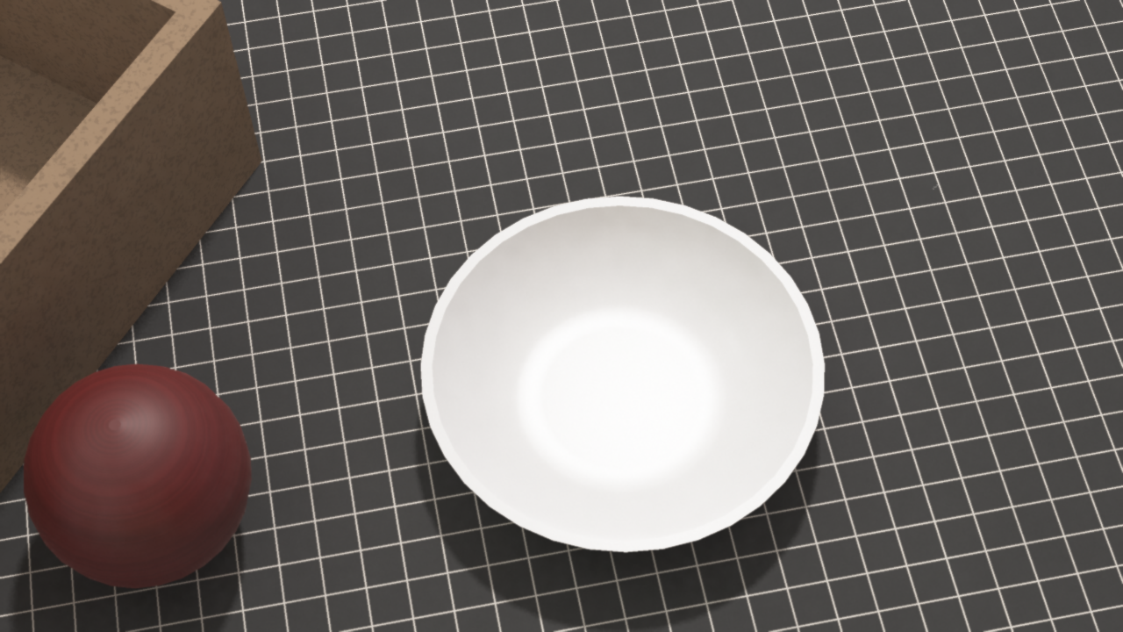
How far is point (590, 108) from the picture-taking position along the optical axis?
58.4 centimetres

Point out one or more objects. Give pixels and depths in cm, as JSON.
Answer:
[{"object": "bowl", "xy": [622, 374], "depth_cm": 53.2}]

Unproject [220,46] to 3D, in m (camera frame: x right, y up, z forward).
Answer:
(-0.094, 0.074, 0.520)

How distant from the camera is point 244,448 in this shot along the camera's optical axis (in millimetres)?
488

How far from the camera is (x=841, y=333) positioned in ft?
1.781

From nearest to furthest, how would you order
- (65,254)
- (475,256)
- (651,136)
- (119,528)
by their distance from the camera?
(119,528)
(65,254)
(475,256)
(651,136)

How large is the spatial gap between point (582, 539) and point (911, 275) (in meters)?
0.136

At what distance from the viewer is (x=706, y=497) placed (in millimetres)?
507

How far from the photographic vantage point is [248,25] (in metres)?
0.601

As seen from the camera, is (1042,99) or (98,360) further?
(1042,99)

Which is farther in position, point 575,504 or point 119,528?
point 575,504

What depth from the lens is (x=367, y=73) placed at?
1.940ft

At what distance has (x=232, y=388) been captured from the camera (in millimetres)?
536

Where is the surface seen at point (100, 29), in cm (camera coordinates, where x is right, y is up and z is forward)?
(-13.2, 8.2, 54.1)

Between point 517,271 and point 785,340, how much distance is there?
0.079m

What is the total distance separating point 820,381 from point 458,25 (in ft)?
0.578

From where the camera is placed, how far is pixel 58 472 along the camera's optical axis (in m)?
0.465

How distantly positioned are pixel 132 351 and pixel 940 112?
25.4cm
